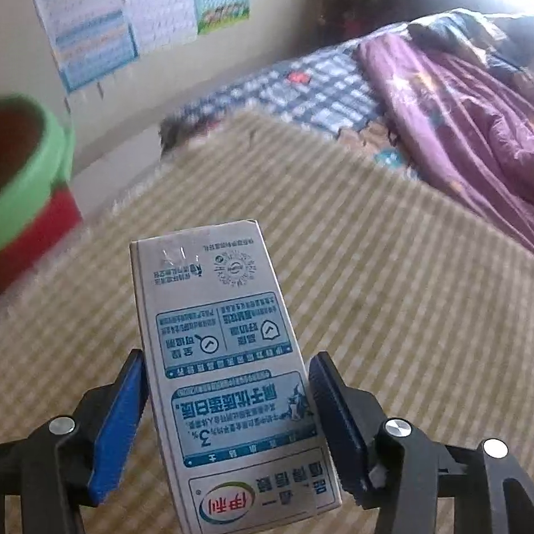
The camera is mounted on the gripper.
the white carton distance to camera: 9.1 cm
the white carton grasp width: 4.6 cm
